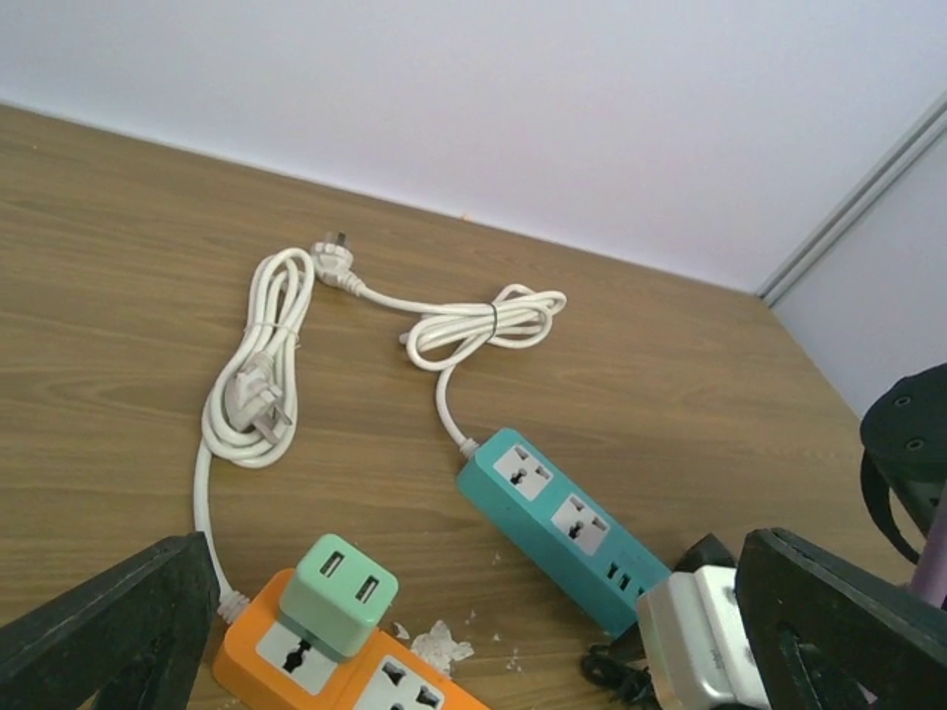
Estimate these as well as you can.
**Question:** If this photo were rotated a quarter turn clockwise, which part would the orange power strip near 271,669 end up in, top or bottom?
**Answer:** top

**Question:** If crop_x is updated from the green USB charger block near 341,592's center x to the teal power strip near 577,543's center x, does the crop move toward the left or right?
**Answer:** right

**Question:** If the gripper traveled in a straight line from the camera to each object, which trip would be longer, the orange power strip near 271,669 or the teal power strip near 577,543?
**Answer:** the teal power strip

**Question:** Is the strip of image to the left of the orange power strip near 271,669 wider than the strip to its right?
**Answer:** no

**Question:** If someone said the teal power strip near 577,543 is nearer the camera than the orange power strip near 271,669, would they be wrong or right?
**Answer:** wrong

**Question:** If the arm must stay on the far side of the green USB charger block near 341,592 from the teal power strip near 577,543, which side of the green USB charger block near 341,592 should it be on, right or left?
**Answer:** left

